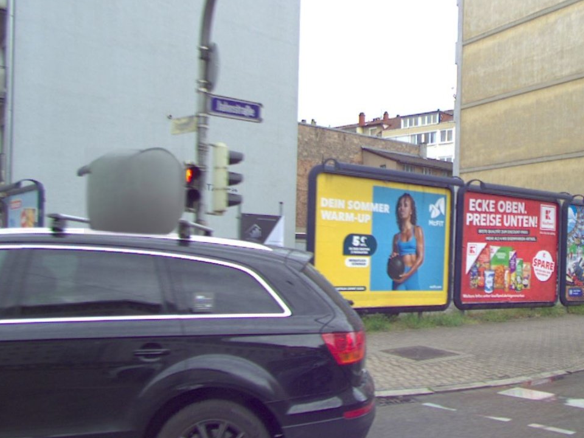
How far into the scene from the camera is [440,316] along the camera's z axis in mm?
13092

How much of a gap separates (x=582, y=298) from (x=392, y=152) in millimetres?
42500

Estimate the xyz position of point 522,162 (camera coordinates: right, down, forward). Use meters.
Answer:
(9.31, -2.22, 23.55)

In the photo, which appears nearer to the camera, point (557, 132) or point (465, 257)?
point (465, 257)

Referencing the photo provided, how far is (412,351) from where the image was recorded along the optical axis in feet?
31.7

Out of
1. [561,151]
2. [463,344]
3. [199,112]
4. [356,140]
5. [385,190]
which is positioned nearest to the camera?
[199,112]

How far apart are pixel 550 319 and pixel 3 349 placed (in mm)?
13177

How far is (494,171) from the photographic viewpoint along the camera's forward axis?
24800mm

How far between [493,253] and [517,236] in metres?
0.94

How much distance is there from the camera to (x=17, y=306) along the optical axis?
3.79 meters

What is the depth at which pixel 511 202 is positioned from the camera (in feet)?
46.9

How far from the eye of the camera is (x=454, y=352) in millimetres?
9582

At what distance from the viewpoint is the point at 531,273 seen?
1459cm

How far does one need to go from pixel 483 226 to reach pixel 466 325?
241 cm

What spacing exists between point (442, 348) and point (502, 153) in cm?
1665

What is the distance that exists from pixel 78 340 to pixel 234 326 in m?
0.88

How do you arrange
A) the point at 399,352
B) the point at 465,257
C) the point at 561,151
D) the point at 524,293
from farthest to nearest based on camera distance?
the point at 561,151, the point at 524,293, the point at 465,257, the point at 399,352

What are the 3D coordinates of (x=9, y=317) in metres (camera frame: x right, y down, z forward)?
(-1.60, 0.55, 3.71)

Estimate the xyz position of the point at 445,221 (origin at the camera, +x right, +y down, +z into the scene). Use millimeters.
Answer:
(3459, 56, 13251)

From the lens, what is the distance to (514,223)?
1430 centimetres

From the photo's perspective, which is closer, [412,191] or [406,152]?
[412,191]

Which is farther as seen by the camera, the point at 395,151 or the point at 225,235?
the point at 395,151

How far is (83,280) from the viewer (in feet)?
13.3
